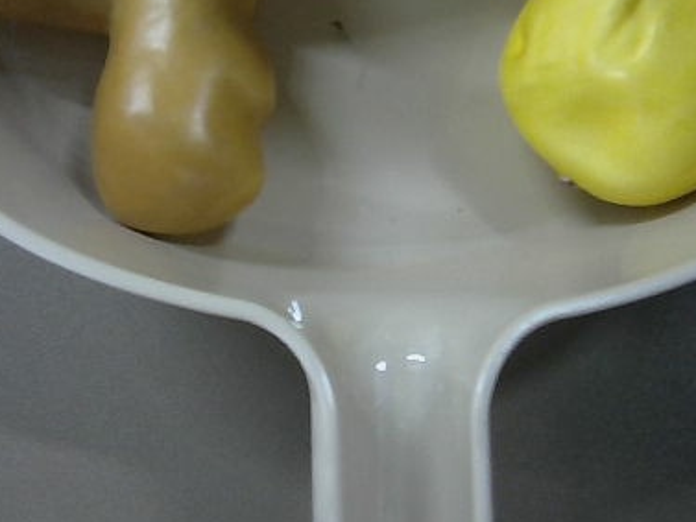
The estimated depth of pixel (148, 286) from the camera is 15.6 centimeters.
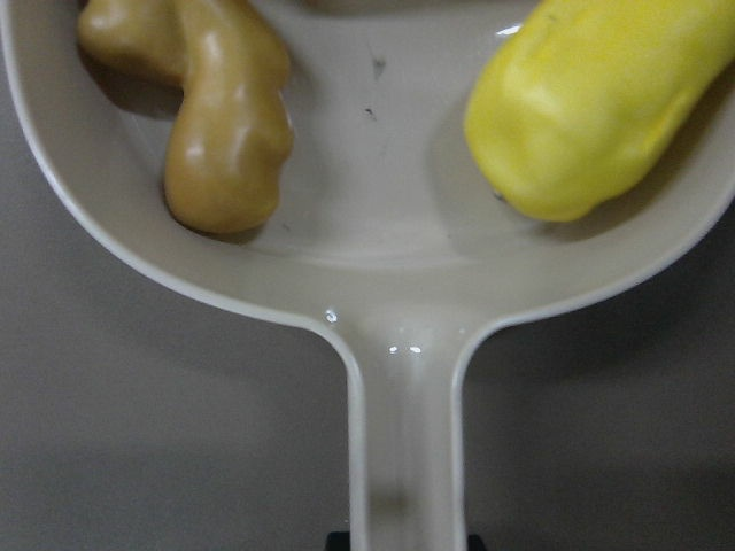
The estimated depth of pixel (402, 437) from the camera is 15.5 centimeters.
